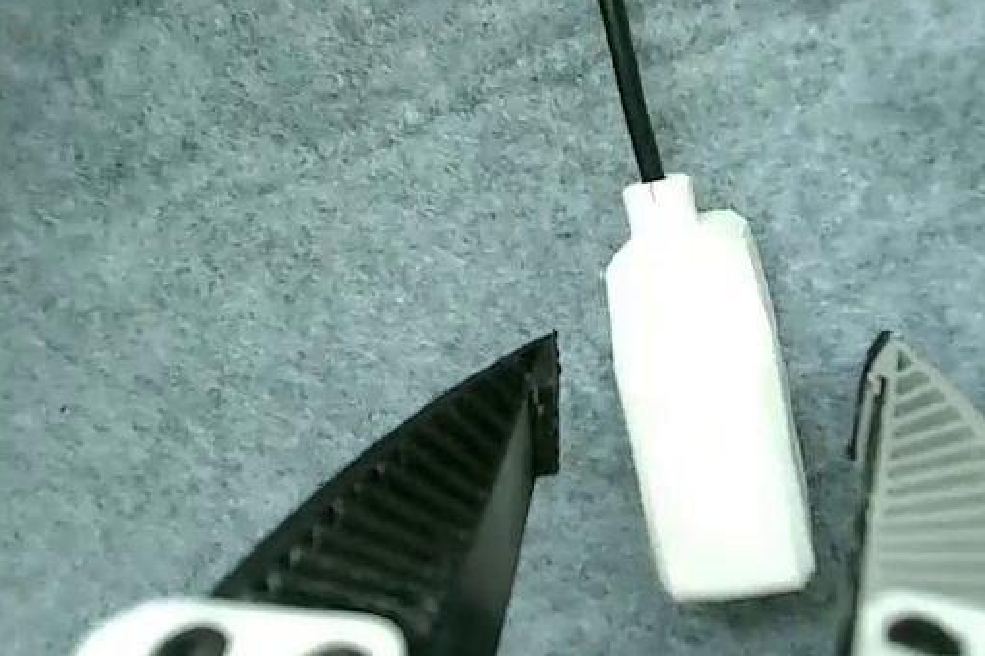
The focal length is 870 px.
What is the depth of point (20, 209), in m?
0.178
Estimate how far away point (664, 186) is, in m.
0.125
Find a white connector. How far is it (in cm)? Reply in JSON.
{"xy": [707, 403], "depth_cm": 12.1}
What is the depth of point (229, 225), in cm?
16.2
